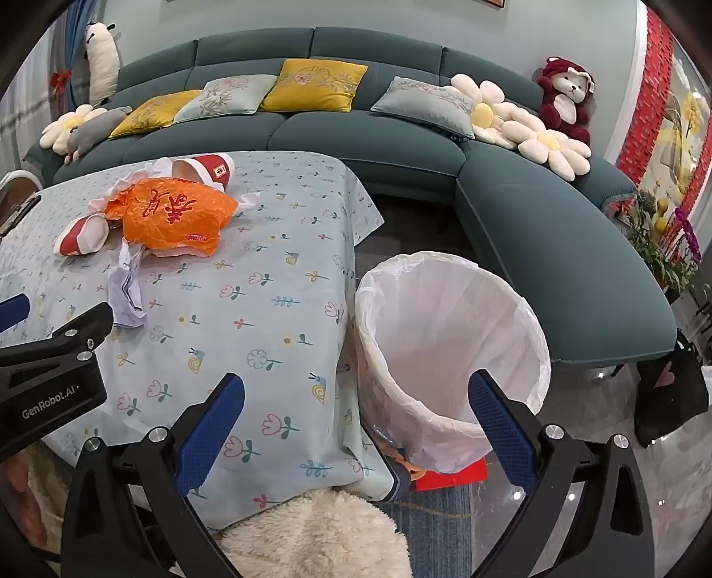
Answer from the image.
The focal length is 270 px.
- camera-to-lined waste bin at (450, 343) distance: 0.446m
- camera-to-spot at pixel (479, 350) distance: 0.402m
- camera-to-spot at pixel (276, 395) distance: 0.170m
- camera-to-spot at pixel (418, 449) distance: 0.258m
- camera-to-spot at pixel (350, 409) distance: 0.234m
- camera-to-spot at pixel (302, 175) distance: 0.403m
